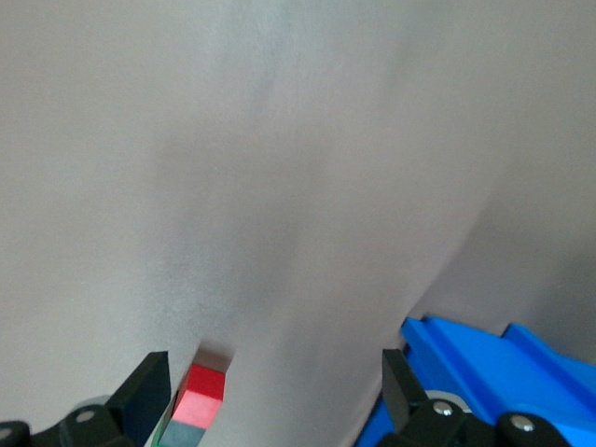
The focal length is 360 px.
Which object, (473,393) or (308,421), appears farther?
(308,421)

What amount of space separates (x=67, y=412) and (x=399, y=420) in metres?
0.362

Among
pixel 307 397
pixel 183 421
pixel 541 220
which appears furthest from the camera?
pixel 307 397

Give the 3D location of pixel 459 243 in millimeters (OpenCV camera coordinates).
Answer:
(154, 19, 341)

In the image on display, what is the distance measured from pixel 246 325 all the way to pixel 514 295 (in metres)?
0.274

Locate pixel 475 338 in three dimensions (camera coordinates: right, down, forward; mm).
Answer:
(171, 111, 344)

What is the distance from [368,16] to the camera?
271 millimetres

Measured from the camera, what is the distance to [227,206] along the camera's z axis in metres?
0.304

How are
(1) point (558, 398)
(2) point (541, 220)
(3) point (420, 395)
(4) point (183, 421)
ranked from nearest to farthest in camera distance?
(3) point (420, 395) → (1) point (558, 398) → (4) point (183, 421) → (2) point (541, 220)

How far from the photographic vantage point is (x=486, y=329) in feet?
1.243

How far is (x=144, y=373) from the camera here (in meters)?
0.128

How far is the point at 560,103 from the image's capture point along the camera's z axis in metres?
0.309

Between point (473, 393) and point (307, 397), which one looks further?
point (307, 397)

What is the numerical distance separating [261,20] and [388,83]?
4.27 inches

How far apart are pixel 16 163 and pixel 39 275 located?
94 millimetres

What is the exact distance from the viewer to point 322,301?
0.343 m

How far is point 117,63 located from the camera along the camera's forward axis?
10.26 inches

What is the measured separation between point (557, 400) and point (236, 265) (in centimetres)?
27.6

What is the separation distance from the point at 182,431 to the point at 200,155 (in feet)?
0.810

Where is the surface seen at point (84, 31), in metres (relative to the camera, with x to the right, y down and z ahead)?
(-0.150, -0.135, 0.252)

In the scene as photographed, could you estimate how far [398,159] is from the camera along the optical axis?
30.8cm

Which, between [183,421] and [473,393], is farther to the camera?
[183,421]

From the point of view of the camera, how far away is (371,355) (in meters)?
0.370
